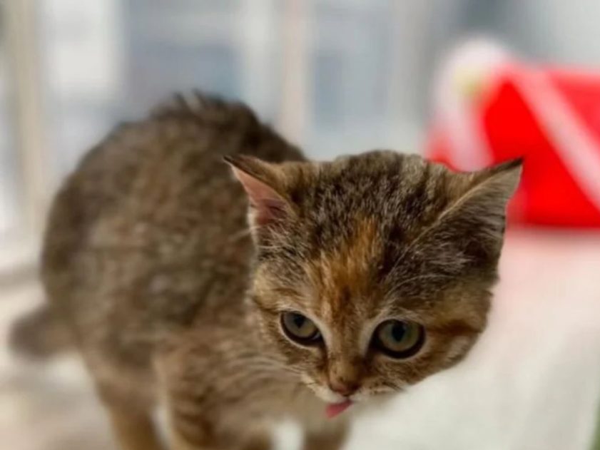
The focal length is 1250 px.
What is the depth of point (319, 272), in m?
0.395
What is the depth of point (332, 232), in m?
0.397
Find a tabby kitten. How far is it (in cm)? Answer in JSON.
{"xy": [257, 294], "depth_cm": 41.9}
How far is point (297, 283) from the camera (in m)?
0.403
